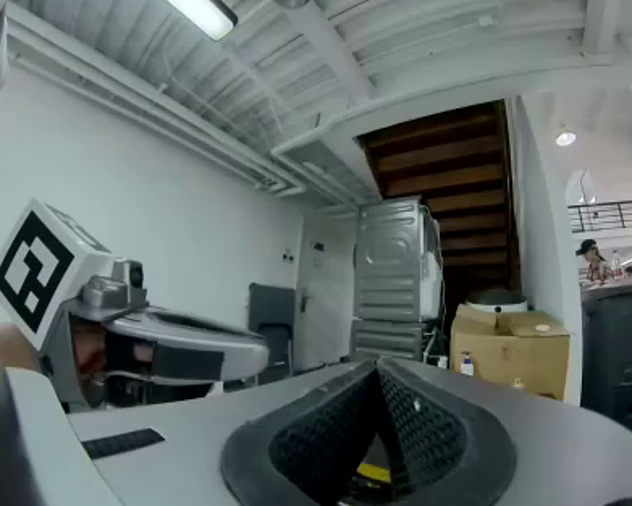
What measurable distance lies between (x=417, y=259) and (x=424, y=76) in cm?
128.9

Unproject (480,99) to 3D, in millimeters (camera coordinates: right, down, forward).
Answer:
(1099, -1089, 1260)

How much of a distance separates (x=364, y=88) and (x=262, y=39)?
2.669 ft

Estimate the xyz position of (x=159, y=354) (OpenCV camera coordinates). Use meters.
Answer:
(-0.087, 0.054, 0.123)

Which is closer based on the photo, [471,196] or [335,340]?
[471,196]

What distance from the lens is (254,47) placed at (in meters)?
1.469

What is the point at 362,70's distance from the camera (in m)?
1.533

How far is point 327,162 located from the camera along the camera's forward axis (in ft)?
8.631

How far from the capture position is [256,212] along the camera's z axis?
2.913 m

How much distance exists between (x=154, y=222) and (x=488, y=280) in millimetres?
3642

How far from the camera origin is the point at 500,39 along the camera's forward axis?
0.970 m

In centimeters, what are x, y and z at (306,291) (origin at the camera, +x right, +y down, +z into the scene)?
(-14.0, 53.5, 340.5)

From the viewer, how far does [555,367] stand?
661mm

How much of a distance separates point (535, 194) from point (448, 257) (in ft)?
5.058

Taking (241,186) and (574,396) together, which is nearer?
(574,396)

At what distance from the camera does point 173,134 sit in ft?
6.741

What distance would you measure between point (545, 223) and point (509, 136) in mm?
1190

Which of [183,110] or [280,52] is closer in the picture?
[280,52]

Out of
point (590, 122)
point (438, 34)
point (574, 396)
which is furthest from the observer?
point (590, 122)

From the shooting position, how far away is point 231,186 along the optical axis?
2.685 m

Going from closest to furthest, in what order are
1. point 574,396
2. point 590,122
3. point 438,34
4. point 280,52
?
point 574,396, point 438,34, point 280,52, point 590,122

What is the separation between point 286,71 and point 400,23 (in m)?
0.927

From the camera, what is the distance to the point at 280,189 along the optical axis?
118.81 inches
